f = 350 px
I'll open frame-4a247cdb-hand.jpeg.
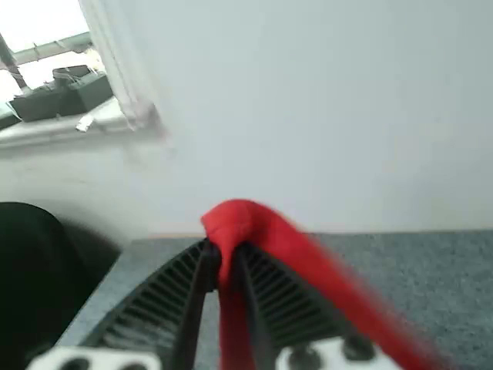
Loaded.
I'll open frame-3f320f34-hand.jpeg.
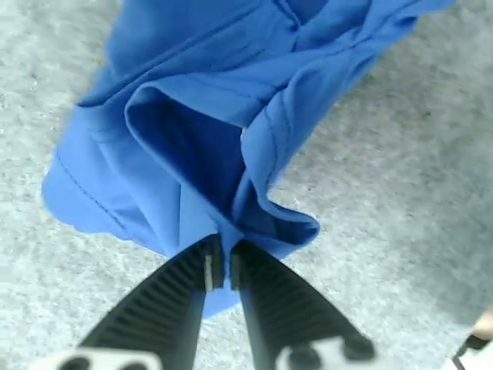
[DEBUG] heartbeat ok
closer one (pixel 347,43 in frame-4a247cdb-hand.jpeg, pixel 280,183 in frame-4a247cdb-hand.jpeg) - Pixel 347,43 in frame-4a247cdb-hand.jpeg
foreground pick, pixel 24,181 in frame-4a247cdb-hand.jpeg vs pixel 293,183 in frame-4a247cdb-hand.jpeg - Pixel 293,183 in frame-4a247cdb-hand.jpeg
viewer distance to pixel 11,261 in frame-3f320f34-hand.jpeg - 8.8 inches
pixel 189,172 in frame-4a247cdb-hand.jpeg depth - 23.6 inches
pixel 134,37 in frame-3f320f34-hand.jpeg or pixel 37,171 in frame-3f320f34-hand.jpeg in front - Pixel 134,37 in frame-3f320f34-hand.jpeg
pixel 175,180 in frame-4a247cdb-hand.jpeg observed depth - 24.3 inches
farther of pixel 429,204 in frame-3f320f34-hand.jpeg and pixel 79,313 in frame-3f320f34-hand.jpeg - Pixel 79,313 in frame-3f320f34-hand.jpeg
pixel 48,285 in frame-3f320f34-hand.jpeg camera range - 8.9 inches
